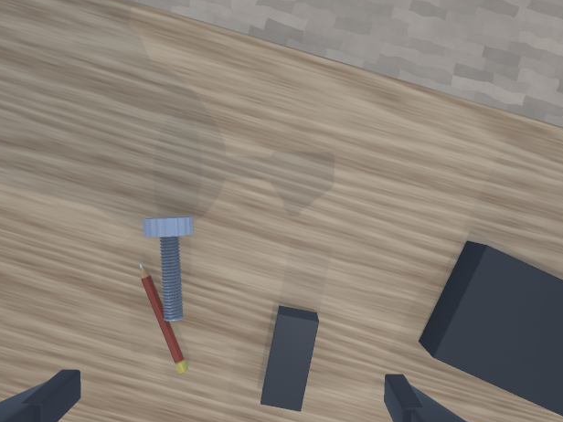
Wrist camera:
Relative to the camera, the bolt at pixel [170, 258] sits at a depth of 34.0 cm.
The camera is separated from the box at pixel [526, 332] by 32.3 cm.
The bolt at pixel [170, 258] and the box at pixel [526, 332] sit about 28.2 cm from each other.
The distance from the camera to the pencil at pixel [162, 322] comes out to 36.0 cm.
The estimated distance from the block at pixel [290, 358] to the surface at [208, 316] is 8.0 cm.
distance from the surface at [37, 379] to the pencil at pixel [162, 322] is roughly 12.3 cm
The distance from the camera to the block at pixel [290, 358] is 33.9 cm.
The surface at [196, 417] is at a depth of 37.0 cm.
